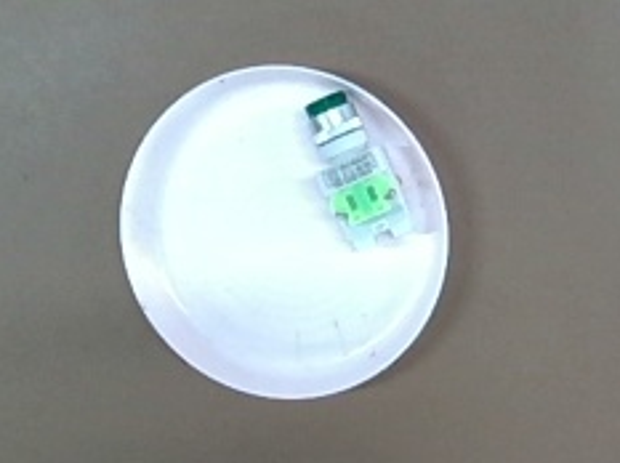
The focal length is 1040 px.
The plate — how wide is it in reality?
18.5cm.
How far away from the viewer does the plate sit?
59.1cm.
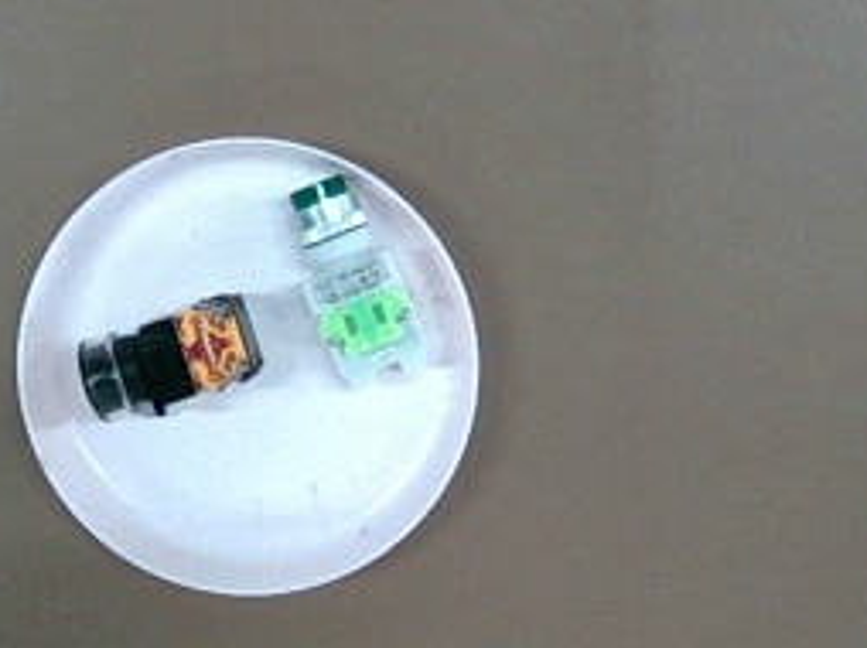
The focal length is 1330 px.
How far away from the viewer does the plate sit?
54.7cm.
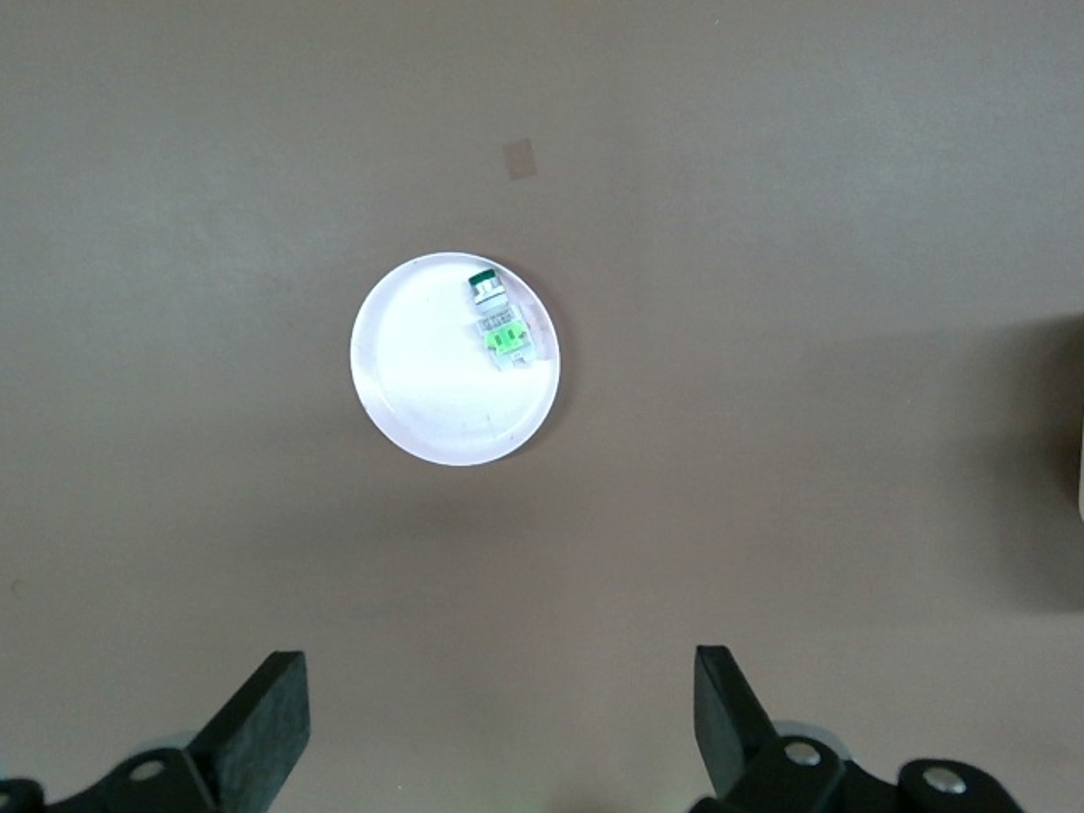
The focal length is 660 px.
How far away from the viewer does the plate sit?
58.8cm.
